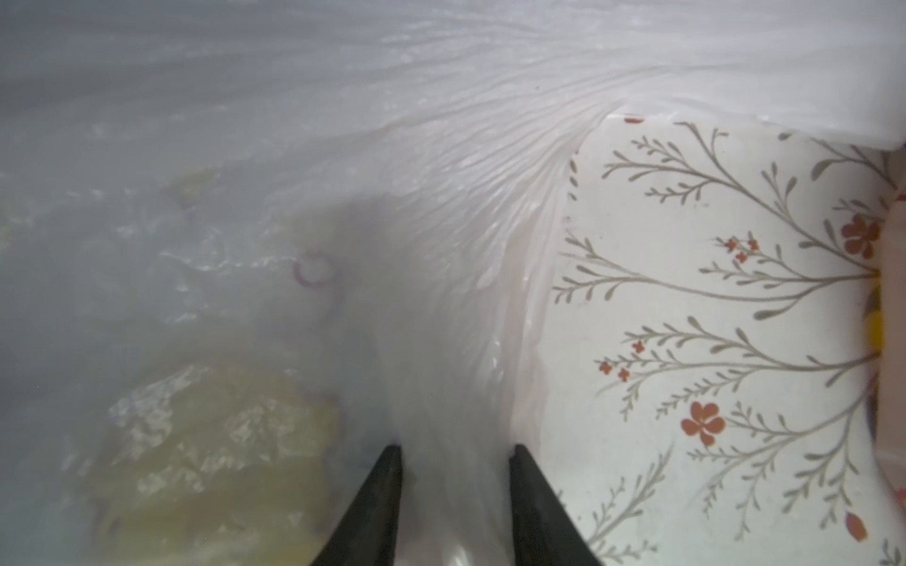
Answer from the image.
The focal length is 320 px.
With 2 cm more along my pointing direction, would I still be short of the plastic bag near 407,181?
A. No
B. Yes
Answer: B. Yes
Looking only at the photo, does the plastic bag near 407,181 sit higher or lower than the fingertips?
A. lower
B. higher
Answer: B. higher
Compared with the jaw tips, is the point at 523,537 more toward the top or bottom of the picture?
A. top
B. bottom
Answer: B. bottom
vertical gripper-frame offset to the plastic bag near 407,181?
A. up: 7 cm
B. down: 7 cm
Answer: A. up: 7 cm
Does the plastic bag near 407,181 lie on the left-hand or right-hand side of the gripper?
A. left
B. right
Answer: A. left
